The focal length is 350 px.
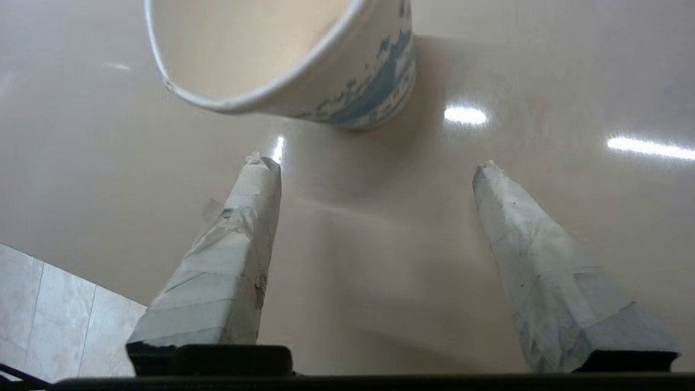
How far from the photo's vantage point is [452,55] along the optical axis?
0.523 ft

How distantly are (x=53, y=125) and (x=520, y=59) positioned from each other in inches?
11.84

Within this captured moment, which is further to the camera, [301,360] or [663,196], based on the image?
[301,360]

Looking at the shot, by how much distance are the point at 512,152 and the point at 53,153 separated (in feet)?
0.971

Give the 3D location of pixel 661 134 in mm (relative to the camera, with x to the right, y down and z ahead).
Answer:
(118, -23, 133)

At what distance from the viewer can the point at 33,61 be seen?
0.259 m

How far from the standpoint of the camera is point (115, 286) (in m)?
0.224

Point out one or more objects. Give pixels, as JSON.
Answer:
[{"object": "cup", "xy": [304, 60]}]

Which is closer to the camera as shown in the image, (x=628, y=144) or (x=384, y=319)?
(x=628, y=144)

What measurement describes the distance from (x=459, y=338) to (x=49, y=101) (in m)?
0.310

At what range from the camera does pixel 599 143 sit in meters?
0.139

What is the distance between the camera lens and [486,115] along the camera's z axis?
154 mm

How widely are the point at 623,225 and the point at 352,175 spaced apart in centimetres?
11.3

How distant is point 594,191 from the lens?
0.139m

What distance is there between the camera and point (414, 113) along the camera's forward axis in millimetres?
164

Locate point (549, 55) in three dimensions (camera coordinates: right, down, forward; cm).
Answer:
(8.3, -5.9, 14.7)

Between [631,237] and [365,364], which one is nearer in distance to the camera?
[631,237]

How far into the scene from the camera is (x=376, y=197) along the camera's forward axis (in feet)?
0.554
